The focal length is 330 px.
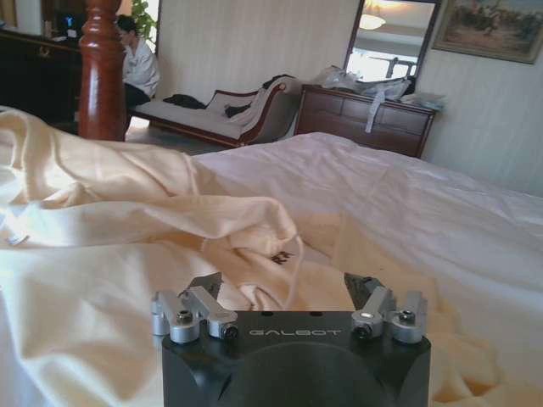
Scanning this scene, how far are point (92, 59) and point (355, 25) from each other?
10.139ft

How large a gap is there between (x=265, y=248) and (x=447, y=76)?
3341 millimetres

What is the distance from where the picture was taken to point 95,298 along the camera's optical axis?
24.1cm

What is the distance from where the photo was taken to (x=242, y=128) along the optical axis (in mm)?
3154

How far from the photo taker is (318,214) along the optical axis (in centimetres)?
56.0

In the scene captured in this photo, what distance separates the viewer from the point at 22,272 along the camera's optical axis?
237 millimetres

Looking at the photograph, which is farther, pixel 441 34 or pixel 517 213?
pixel 441 34

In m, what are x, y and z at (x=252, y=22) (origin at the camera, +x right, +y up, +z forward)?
(-0.166, 1.995, 3.590)

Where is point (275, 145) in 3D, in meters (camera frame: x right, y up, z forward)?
(0.026, 0.203, 1.118)

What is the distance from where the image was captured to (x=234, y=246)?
0.352 m

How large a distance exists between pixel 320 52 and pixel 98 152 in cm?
343.0

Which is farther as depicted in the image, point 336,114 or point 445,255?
point 336,114

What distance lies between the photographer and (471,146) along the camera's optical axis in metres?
3.045

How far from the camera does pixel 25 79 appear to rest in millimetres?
2688

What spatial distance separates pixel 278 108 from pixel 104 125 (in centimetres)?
254.6

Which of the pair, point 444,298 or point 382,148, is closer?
point 444,298

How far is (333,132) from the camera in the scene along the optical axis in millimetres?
3051

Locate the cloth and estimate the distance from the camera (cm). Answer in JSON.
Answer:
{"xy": [127, 212], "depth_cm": 27.6}
